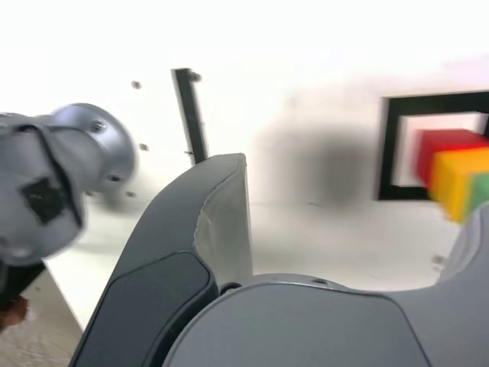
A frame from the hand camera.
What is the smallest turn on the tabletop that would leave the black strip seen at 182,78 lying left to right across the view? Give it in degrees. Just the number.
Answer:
83
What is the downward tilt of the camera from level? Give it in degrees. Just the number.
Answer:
59
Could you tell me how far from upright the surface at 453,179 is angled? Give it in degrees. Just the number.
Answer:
3
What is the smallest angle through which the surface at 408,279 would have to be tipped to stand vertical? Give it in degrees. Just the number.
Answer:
90
